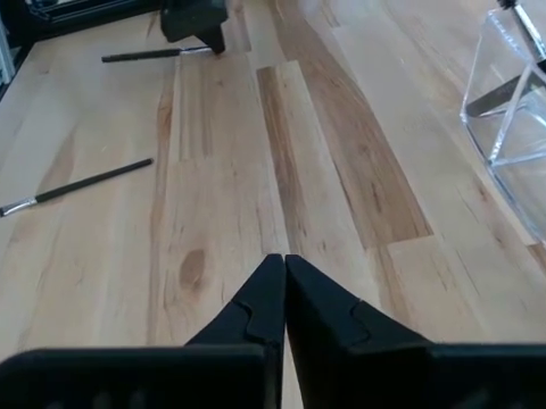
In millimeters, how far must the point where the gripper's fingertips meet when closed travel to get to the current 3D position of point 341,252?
128

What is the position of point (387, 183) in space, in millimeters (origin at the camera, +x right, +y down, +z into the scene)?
(78, -14, 259)

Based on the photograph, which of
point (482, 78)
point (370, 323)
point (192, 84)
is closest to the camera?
point (370, 323)

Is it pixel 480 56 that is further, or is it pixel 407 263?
pixel 480 56

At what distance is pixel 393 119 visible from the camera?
299 millimetres

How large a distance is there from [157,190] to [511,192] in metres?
0.248

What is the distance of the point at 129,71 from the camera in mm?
421

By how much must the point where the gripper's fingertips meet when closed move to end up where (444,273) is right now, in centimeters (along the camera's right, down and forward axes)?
(9.1, 2.0, 10.3)

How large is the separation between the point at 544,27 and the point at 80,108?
45.7 centimetres

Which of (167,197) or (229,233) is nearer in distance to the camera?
(229,233)

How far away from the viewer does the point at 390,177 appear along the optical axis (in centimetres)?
26.2

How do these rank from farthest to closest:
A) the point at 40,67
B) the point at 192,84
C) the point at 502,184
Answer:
the point at 40,67, the point at 192,84, the point at 502,184

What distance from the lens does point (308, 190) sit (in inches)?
10.49

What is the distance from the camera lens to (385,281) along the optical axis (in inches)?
8.47

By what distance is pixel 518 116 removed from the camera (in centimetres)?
27.9

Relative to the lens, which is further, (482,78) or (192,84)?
(192,84)

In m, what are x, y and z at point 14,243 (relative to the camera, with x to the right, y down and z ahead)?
(-0.205, 0.031, 0.279)

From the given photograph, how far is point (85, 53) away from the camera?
0.471m

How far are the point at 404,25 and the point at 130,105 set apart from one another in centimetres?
29.4

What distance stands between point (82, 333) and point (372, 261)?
0.602ft

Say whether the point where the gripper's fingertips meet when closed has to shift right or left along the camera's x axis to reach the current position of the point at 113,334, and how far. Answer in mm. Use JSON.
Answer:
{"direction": "left", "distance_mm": 102}

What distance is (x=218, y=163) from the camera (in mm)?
300

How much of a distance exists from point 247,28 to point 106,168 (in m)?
0.243

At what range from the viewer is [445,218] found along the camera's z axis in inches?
9.23

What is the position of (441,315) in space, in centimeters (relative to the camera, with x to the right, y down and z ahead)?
(8.9, 5.8, 19.8)

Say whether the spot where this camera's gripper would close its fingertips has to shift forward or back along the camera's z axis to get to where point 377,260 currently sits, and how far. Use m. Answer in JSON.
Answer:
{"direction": "forward", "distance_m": 0.114}

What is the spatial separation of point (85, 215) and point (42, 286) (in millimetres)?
63
